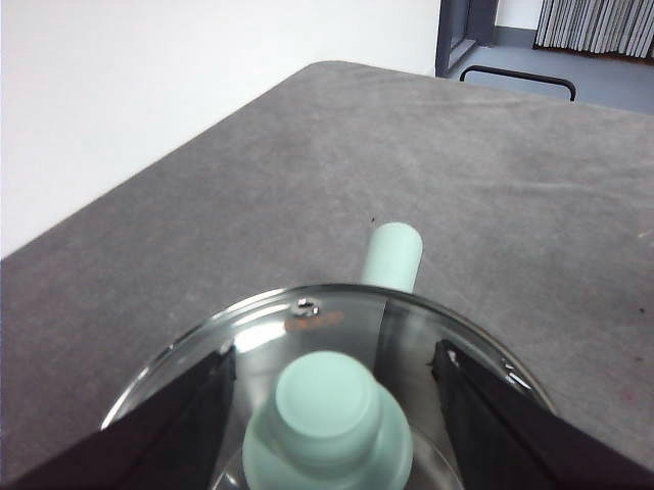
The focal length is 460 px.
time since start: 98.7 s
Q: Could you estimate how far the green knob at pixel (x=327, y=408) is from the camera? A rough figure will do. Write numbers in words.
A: Twelve centimetres.
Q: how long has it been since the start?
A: it's been 98.7 s since the start.
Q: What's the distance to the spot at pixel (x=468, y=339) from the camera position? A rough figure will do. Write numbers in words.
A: Nineteen centimetres.
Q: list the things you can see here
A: glass lid, mint-green knob, mint-green handle, black gripper fingers, grey surface
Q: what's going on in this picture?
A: a gripper's two black fingers are over a clear lid with a mint-green knob, on a grey surface.
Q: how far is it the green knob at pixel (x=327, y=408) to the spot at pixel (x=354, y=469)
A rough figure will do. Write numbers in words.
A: Two centimetres.
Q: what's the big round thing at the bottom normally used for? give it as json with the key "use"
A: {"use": "covering a pot or pan while cooking"}
